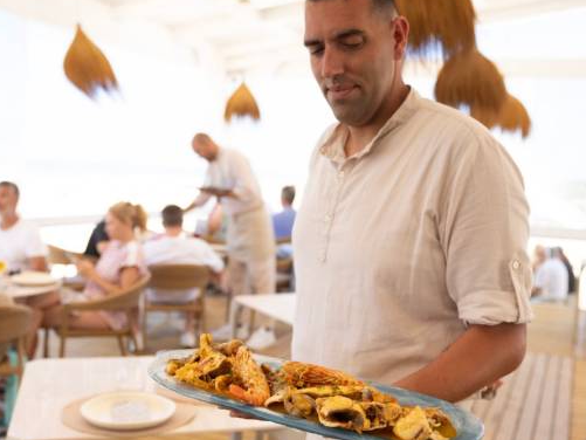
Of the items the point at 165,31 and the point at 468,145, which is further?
the point at 165,31

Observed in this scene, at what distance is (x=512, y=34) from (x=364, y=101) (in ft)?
30.2

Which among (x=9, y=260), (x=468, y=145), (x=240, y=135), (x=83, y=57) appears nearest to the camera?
(x=468, y=145)

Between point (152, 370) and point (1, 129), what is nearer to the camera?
point (152, 370)

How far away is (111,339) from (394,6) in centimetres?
514

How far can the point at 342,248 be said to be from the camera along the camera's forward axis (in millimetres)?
1284

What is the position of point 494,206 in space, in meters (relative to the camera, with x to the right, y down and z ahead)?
(0.33, -0.02, 1.11)

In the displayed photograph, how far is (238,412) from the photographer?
1080 mm

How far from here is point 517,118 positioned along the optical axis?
5146 millimetres

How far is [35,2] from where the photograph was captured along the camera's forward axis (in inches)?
273

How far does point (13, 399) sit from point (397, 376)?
296cm

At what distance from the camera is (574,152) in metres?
9.18

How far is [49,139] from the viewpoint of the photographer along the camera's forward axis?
25.4 feet

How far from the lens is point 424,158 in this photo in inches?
47.4

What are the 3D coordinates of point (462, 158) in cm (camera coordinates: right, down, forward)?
(29, -10, 115)

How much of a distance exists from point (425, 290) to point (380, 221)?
146 millimetres

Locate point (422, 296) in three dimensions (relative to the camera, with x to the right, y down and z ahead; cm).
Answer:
(23, 14, 120)

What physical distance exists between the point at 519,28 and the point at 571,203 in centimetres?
256

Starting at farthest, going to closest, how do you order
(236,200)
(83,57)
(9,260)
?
(236,200)
(9,260)
(83,57)

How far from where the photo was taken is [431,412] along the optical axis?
3.31ft

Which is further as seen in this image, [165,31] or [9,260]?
[165,31]

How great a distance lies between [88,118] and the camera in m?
8.35

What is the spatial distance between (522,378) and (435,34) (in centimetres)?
363
